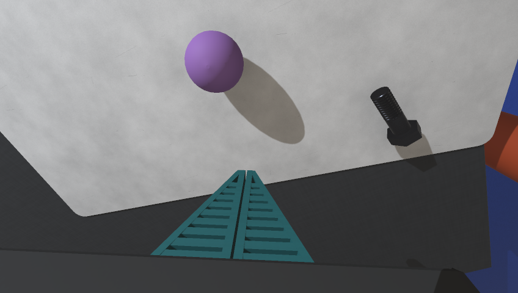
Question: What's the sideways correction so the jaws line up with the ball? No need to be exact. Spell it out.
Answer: Left three centimetres

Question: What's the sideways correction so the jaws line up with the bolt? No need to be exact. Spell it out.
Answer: Right sixteen centimetres

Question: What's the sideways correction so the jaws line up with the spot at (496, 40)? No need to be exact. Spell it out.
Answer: Right twenty-five centimetres

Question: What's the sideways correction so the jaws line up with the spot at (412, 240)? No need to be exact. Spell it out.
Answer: Right twenty-eight centimetres

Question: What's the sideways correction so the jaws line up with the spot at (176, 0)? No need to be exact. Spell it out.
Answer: Left eight centimetres

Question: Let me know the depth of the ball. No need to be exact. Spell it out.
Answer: Seventeen centimetres

